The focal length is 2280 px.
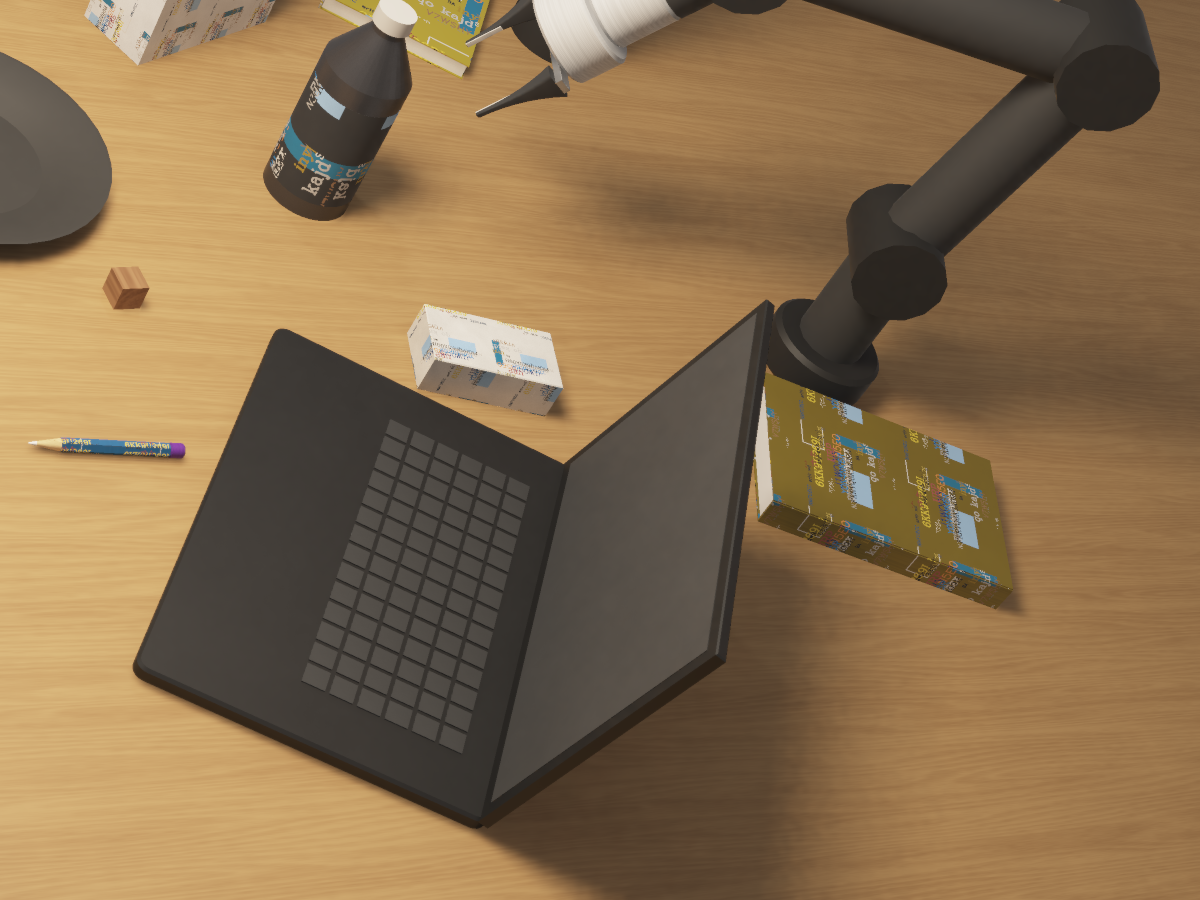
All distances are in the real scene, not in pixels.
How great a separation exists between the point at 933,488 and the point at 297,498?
0.57 m

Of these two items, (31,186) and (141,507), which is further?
(31,186)

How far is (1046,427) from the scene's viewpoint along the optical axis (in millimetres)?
2038

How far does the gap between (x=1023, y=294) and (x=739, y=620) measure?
657 millimetres

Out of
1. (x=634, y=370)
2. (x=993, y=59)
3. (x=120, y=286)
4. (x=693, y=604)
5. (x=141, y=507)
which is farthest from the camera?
(x=634, y=370)

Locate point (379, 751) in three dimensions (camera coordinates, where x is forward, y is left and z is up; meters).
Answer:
(1.402, 0.135, -0.185)

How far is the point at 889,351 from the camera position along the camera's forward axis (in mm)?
2001

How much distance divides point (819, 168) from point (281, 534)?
0.85m

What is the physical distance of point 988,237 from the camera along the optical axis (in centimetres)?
222.2

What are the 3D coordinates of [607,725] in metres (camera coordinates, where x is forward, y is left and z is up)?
(1.342, -0.004, -0.162)

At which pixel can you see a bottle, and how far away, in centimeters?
[343,116], 167.9 centimeters

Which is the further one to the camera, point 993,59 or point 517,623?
point 993,59

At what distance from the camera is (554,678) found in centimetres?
144.4

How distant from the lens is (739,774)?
61.22 inches

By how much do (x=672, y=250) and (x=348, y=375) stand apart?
0.42 m

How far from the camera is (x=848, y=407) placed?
1.87 meters

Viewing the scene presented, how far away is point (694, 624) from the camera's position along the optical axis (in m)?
1.33

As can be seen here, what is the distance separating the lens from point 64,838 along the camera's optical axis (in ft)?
4.16

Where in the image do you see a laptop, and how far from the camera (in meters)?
(458, 574), 1.538 meters
